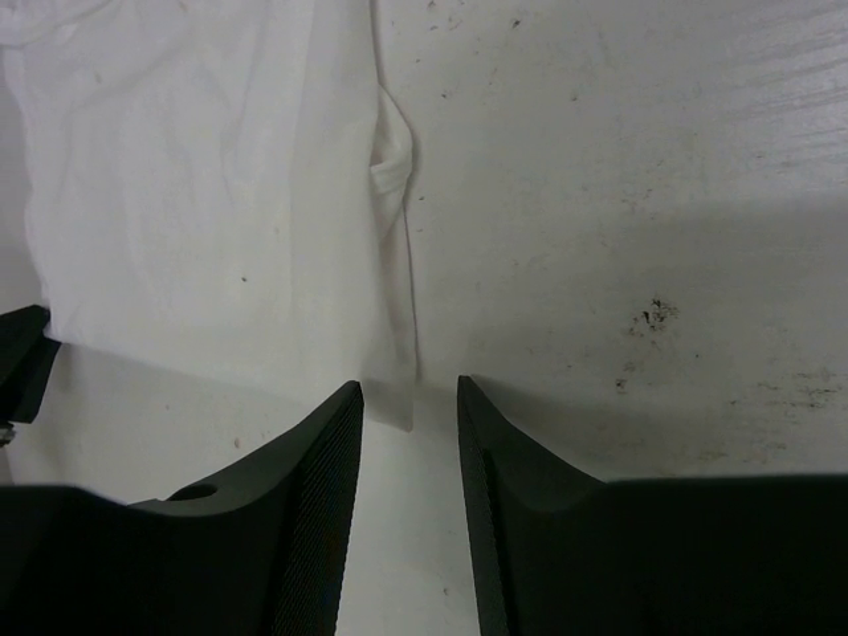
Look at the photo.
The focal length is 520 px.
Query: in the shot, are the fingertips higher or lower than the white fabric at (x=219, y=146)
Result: lower
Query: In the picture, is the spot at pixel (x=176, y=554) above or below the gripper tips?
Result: below
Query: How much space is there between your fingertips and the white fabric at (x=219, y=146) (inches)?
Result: 5.3 inches
